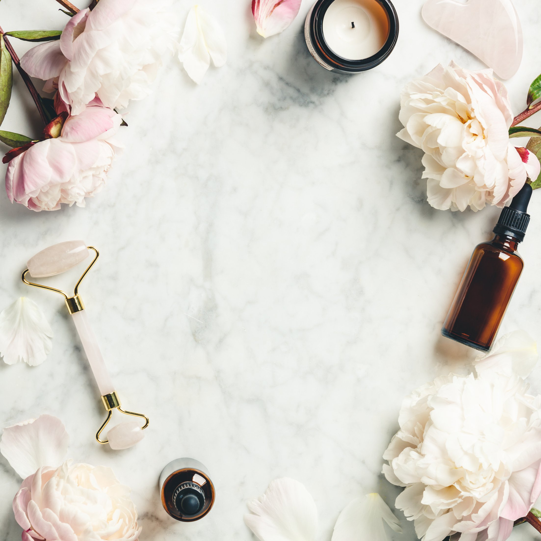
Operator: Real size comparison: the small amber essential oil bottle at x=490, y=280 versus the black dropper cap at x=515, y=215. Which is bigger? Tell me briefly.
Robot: The small amber essential oil bottle is the bigger object.
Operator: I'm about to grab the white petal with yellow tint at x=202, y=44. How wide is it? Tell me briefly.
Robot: Maybe 3 centimeters.
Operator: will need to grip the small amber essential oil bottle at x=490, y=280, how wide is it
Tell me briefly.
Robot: Probably around 4 centimeters.
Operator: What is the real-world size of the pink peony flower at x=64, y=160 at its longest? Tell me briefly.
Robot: I'd say 8 centimeters.
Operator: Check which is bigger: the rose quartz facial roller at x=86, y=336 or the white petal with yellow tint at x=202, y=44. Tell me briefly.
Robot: bigger is the rose quartz facial roller
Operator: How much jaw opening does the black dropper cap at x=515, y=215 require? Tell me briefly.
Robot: roughly 2 centimeters
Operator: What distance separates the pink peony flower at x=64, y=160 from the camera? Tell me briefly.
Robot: 41 centimeters or so.
